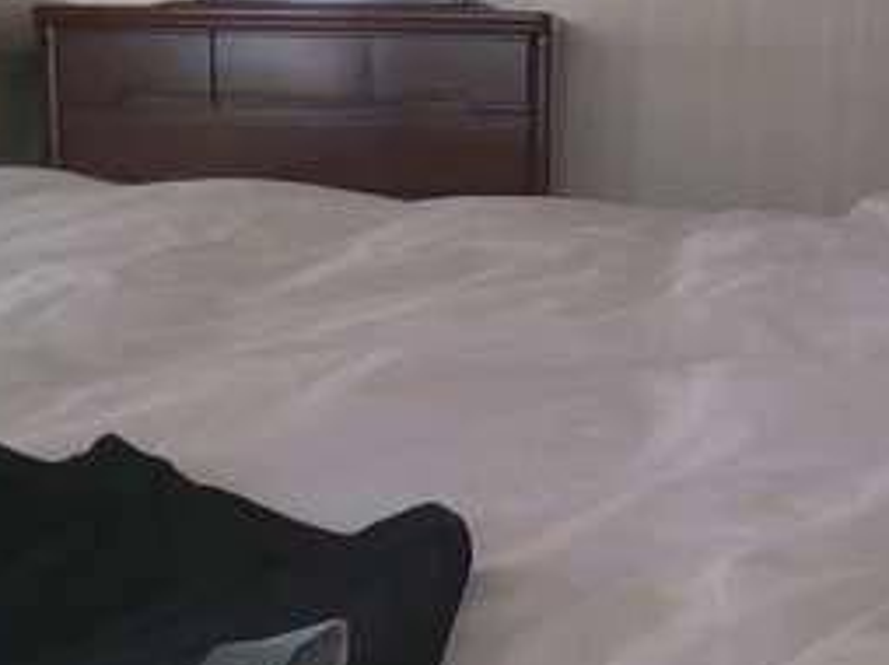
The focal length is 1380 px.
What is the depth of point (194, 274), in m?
0.939
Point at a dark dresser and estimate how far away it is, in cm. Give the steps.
Location: (404, 99)
Edge pixels: (52, 92), (552, 104)
Size in pixels = sqrt((552 - 52)^2 + (104 - 92)^2) = 500 px
Physical size: about 112.2 cm
Distance from the camera = focal length * physical size / size in pixels = 1380 * 112.2 / 500 = 309.7 cm
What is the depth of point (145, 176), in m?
3.086
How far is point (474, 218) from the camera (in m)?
1.260
